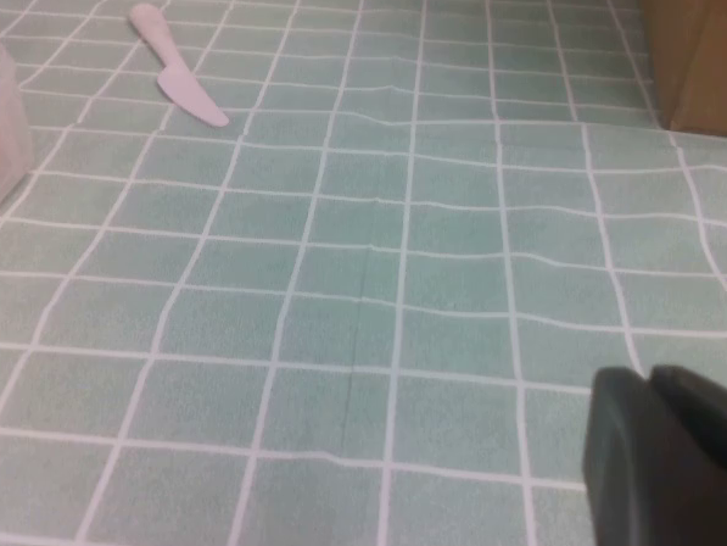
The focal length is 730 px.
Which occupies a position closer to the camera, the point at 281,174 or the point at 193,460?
the point at 193,460

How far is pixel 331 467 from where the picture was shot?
25.6 centimetres

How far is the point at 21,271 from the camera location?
33.1cm

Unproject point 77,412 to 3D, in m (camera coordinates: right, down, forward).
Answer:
(-0.106, 0.052, 0.273)

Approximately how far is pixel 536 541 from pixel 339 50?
0.366 meters

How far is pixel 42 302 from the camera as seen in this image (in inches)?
12.44

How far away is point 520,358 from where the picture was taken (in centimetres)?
29.5

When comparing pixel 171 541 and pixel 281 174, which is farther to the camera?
pixel 281 174

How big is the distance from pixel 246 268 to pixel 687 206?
223 millimetres

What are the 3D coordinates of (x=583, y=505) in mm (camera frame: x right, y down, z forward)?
(73, 77, 246)

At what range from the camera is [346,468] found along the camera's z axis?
0.256 meters

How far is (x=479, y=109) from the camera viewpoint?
44.9 centimetres

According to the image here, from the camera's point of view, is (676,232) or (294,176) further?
(294,176)

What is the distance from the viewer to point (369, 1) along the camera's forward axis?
1.867 ft

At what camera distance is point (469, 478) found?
254 millimetres

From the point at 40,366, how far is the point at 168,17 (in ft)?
1.104

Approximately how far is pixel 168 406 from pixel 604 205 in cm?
23.4
